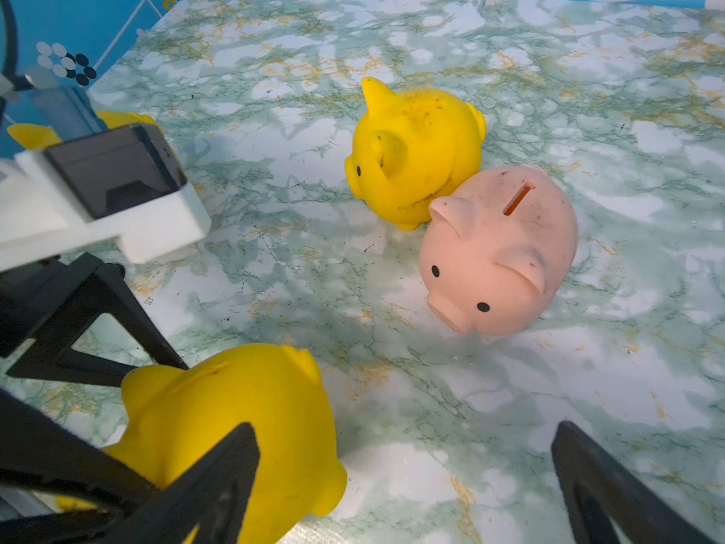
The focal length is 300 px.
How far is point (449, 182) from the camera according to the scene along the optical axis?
232mm

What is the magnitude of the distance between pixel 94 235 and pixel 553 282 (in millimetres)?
226

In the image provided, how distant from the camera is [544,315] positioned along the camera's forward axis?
23.9cm

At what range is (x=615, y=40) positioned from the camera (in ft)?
1.143

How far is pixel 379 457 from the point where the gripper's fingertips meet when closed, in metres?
0.155

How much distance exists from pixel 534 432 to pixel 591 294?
116 millimetres

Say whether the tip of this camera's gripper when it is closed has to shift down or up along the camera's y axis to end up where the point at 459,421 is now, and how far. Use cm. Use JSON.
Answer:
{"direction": "down", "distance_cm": 5.6}

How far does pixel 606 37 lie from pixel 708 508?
47.3 cm

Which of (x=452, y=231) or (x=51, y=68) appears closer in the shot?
(x=452, y=231)

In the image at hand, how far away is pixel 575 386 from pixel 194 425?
24.6cm

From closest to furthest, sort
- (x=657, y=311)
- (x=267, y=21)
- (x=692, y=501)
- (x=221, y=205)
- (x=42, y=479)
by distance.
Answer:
(x=42, y=479) → (x=692, y=501) → (x=657, y=311) → (x=221, y=205) → (x=267, y=21)

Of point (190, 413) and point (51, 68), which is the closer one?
point (190, 413)

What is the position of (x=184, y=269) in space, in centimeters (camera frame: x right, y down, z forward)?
(-18.3, -0.3, 34.1)

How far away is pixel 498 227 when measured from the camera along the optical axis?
0.171 m

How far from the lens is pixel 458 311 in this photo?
192 millimetres

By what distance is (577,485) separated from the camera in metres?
0.074

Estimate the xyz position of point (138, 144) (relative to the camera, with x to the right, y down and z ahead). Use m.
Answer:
(-0.081, -0.044, 0.121)

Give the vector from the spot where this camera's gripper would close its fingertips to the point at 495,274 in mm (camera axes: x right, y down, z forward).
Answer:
(65, -48, 72)

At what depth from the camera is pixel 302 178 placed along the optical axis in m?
0.359

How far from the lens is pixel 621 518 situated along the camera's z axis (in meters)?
0.058

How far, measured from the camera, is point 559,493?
7.62 inches

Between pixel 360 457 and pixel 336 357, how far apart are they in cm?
7.3

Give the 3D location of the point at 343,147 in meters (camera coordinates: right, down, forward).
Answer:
(-0.020, -0.140, 0.367)

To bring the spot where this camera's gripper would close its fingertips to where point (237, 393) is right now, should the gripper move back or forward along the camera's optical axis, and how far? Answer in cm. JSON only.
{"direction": "forward", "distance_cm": 6.0}

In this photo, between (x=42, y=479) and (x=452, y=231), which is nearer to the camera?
(x=42, y=479)

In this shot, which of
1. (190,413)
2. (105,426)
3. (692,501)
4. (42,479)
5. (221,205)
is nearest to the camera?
(42,479)
